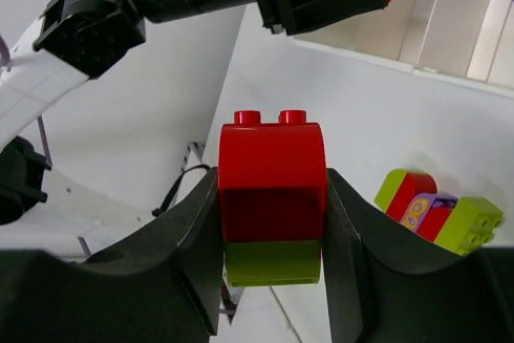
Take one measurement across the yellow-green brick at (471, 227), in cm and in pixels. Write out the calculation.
Real size ≈ 3.7 cm
Endpoints: (450, 214), (490, 239)
Apparent size = sqrt((490 - 450)^2 + (239 - 214)^2) = 47 px
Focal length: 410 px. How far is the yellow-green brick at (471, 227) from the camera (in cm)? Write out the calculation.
Depth = focal length * real size / apparent size = 410 * 3.7 / 47 = 32.3 cm
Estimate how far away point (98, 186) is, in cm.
95.8
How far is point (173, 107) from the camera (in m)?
0.955
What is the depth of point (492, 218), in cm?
31.7
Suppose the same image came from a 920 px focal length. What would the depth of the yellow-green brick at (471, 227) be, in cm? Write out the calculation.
Depth = focal length * real size / apparent size = 920 * 3.7 / 47 = 72.4 cm
